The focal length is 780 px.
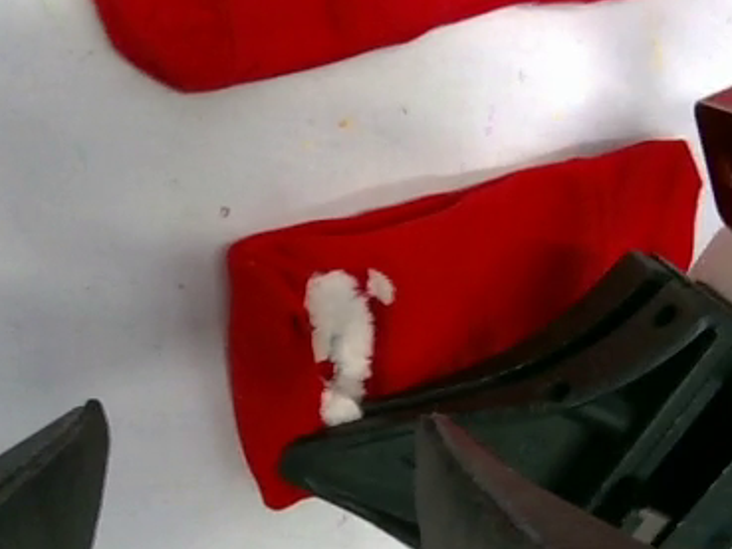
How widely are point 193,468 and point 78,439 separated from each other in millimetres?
105

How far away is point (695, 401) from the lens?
0.667ft

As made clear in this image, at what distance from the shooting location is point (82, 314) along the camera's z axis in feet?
0.616

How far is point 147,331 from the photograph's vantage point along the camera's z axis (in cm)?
20.1

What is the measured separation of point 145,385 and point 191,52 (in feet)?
0.285

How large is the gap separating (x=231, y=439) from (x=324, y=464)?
30 mm

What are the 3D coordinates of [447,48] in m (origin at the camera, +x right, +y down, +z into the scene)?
(0.023, -0.066, 0.238)

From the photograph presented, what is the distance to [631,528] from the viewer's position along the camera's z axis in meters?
0.202

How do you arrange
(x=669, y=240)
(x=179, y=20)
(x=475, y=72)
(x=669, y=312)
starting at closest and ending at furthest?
1. (x=179, y=20)
2. (x=669, y=312)
3. (x=475, y=72)
4. (x=669, y=240)

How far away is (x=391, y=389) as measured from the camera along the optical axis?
24.7 centimetres

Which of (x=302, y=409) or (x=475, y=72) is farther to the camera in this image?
(x=475, y=72)

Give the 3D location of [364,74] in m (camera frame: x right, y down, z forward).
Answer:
(-0.001, -0.055, 0.222)

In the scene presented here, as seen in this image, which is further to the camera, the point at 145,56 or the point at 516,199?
the point at 516,199

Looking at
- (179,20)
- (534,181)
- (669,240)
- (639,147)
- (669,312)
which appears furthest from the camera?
(669,240)

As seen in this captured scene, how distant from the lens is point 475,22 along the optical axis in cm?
24.3

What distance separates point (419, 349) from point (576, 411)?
61 millimetres

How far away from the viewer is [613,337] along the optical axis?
0.702 ft

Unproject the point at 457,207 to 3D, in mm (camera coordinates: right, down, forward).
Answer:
(28, -21, 249)

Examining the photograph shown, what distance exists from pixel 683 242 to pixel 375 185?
16.0 cm

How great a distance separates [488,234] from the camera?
0.262 metres

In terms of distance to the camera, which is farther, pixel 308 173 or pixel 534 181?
pixel 534 181

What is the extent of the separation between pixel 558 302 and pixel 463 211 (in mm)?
66

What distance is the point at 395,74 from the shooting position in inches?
9.00
